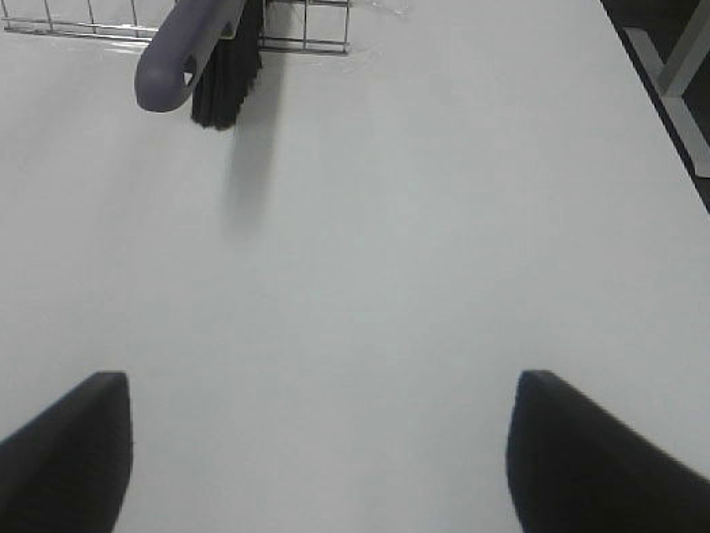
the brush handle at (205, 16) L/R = Left.
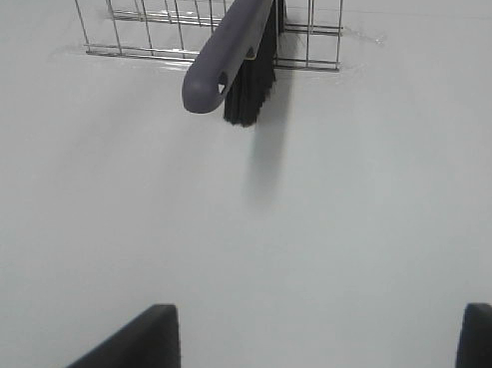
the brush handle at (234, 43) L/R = Left.
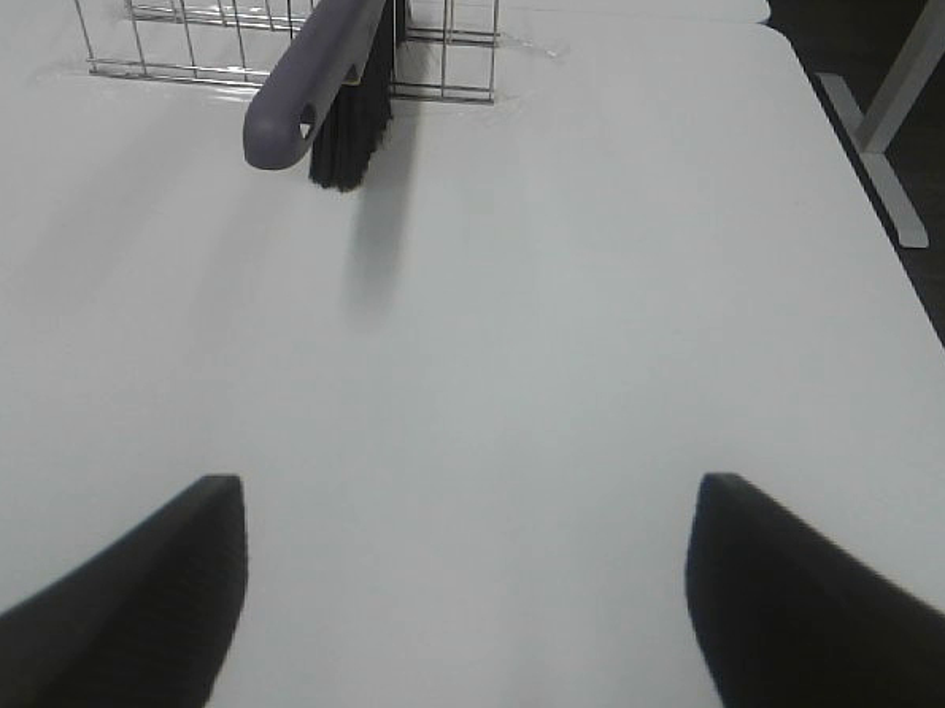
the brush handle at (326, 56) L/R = Left.
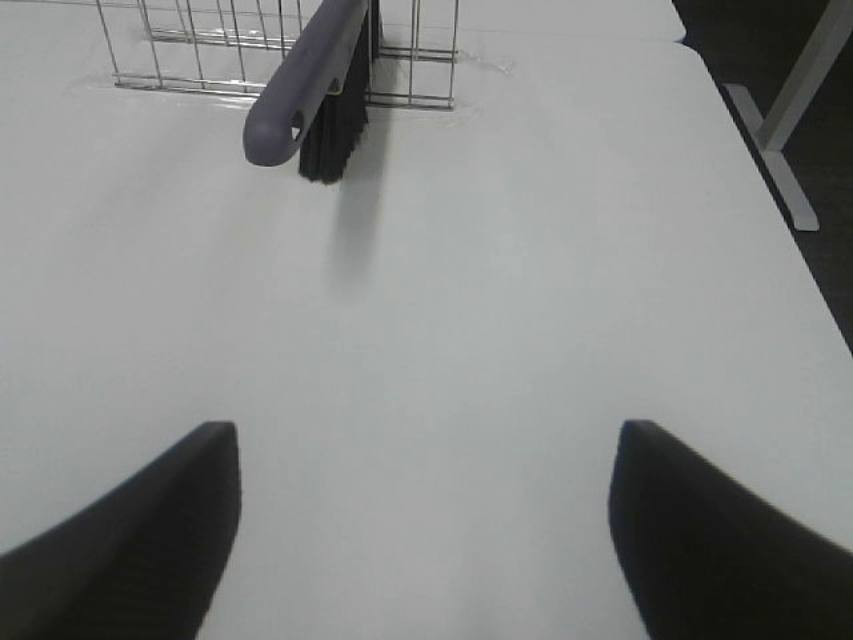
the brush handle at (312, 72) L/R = Left.
